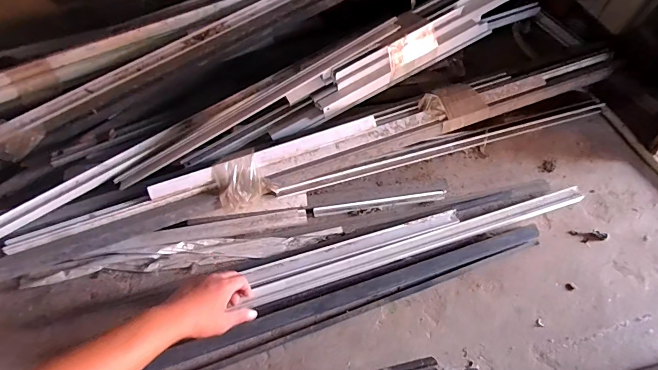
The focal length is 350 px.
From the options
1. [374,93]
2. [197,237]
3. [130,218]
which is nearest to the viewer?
[130,218]

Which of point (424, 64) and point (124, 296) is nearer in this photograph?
point (124, 296)

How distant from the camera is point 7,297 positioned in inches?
26.20

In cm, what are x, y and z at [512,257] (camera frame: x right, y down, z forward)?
(34.2, 13.5, 66.2)

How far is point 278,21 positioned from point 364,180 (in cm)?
37.2

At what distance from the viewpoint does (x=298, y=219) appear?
0.687 metres

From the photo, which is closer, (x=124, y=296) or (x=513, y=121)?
(x=124, y=296)

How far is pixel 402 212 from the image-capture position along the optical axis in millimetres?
712

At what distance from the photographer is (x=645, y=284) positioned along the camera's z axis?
2.146 feet

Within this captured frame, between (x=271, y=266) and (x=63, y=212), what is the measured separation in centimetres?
39.4

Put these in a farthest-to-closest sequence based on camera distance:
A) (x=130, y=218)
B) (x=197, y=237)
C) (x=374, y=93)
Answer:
(x=374, y=93) → (x=197, y=237) → (x=130, y=218)

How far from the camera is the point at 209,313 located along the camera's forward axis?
1.669ft

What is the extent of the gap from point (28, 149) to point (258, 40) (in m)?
0.520

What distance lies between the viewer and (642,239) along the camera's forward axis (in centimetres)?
69.3

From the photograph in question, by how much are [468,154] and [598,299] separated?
1.164ft

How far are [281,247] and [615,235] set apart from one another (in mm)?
653

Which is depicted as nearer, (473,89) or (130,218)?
(130,218)

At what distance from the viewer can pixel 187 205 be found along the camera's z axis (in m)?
0.631

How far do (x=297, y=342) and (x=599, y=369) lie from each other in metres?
0.498

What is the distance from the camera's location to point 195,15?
74.4 centimetres

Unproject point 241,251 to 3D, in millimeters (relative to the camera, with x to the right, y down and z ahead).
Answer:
(-168, 129, 681)

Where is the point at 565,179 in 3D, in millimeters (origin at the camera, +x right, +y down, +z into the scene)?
(504, -12, 754)

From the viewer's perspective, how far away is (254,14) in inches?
28.84
